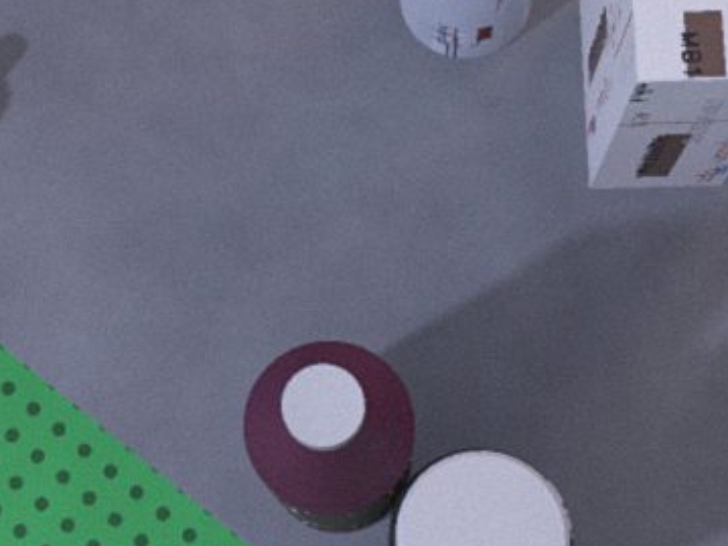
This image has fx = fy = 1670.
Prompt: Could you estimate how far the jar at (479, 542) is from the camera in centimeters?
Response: 65.9 cm

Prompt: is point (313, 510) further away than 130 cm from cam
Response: no

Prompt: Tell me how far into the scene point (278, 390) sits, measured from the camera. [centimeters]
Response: 64.3 cm

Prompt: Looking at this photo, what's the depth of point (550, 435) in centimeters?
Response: 80.0 cm

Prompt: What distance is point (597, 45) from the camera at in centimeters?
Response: 78.3 cm

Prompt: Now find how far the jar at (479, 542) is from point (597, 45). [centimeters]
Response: 25.3 cm

